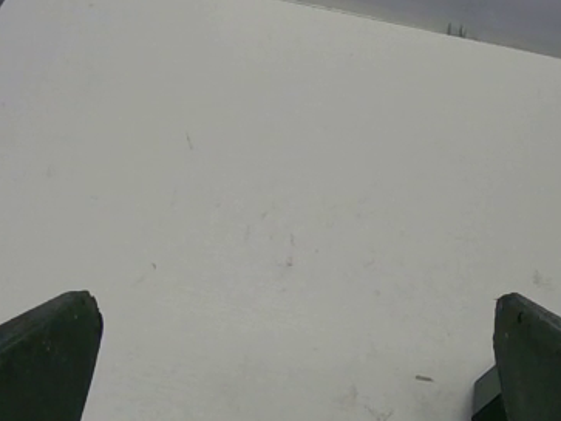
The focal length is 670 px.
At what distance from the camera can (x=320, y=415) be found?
0.428 m

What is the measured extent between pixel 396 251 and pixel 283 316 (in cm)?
10.3

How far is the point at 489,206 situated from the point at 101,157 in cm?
31.1

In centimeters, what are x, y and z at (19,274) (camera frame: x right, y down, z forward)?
(-17.7, 4.4, 46.4)

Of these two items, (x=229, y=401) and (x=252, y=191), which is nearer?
(x=229, y=401)

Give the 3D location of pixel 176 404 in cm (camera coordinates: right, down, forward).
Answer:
(-6.5, 12.3, 42.3)

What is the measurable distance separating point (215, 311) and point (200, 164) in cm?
12.7

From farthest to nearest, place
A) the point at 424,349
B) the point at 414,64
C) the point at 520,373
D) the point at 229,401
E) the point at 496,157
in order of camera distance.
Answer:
the point at 414,64
the point at 496,157
the point at 424,349
the point at 229,401
the point at 520,373

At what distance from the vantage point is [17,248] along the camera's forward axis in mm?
475

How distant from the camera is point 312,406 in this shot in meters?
0.431

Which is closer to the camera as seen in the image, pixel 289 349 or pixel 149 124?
pixel 289 349

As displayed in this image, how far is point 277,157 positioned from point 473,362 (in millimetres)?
219

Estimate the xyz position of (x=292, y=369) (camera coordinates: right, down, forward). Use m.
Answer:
(0.009, 0.106, 0.444)

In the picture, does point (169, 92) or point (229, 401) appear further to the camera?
point (169, 92)

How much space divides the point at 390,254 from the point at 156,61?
0.870 feet

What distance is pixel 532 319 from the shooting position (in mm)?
120

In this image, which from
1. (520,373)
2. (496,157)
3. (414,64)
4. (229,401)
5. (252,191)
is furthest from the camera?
(414,64)

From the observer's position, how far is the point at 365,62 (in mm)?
616

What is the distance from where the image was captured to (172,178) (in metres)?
0.521

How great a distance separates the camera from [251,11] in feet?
2.093

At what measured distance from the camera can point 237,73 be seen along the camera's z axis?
59.1 cm

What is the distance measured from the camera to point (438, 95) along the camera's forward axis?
0.602m

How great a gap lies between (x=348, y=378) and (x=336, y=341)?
0.027 m
